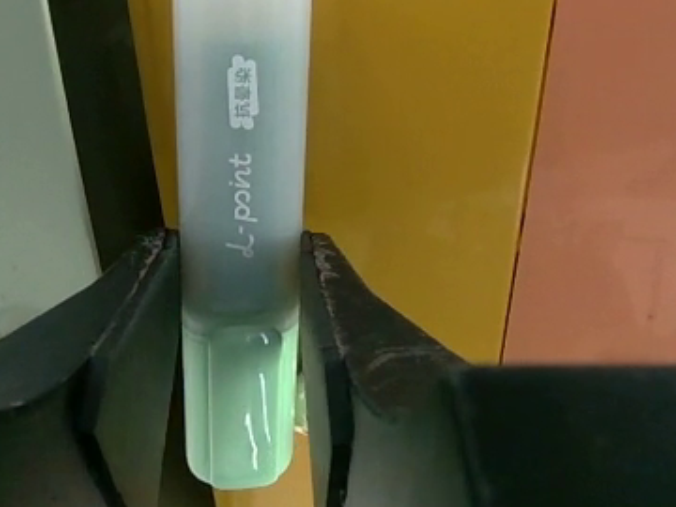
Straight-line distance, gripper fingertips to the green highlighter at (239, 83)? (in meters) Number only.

0.044

